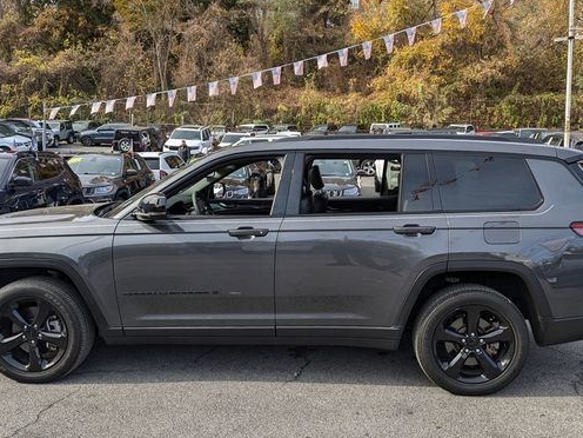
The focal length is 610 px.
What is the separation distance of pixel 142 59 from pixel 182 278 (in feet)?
149

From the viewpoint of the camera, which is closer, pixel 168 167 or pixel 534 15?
pixel 168 167

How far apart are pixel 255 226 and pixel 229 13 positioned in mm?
45876

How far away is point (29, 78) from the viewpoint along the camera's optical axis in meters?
44.1

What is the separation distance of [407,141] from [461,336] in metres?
1.45

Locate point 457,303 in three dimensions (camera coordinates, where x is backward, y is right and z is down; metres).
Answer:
(-4.17, 1.15, 0.58)

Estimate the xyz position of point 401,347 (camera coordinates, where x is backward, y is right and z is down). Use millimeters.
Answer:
(-5214, 948, 1111)

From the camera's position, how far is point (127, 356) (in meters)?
4.98

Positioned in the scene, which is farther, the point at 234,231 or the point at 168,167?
the point at 168,167

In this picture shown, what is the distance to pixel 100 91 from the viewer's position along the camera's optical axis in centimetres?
4608

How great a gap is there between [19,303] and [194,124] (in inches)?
1533

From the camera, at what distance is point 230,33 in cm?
4780

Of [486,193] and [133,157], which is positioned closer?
[486,193]

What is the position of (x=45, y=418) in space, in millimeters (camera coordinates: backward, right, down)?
(-3864, -1570, 1270)

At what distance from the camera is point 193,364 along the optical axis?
4.79 m

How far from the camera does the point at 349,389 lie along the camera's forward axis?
4342 mm

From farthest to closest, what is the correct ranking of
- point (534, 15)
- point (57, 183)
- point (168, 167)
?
1. point (534, 15)
2. point (168, 167)
3. point (57, 183)

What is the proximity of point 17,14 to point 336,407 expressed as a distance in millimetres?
52894

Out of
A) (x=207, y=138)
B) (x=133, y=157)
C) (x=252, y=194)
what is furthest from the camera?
(x=207, y=138)

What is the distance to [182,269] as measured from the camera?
4.26 meters

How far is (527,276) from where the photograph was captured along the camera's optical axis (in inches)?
162

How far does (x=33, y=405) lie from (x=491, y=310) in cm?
318

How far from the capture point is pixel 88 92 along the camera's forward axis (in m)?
46.3
